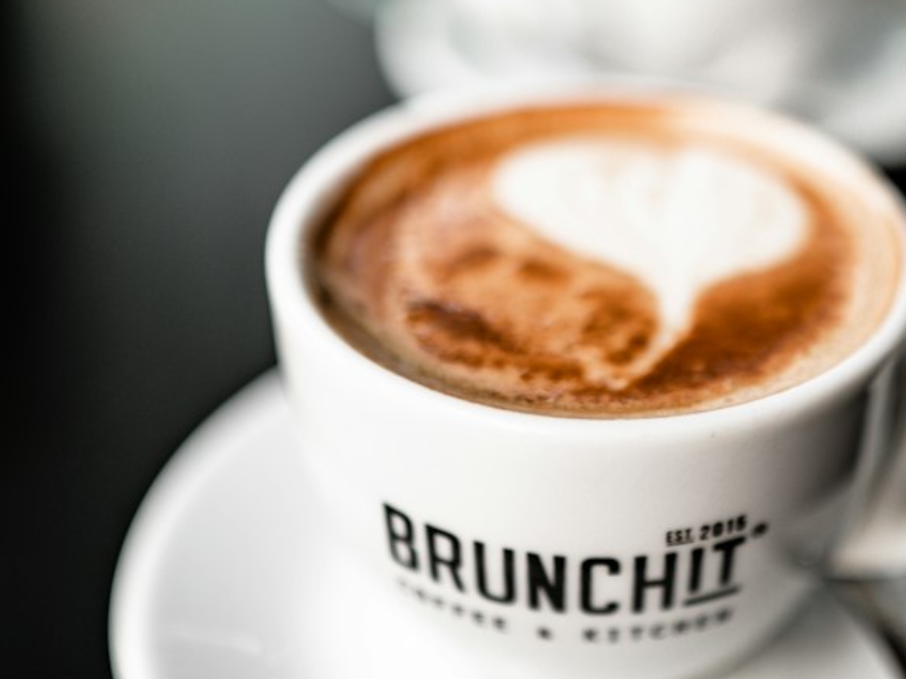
the espresso drink @ x=602, y=259 actual length (centimeters):
9
dist the white ceramic coffee cup @ x=664, y=487 to the espresso drink @ x=602, y=259 (centimeters):
6
the espresso drink @ x=602, y=259 camera range (centimeters):
38
viewer distance to the white ceramic coffee cup @ x=664, y=487 (centimeters):
33
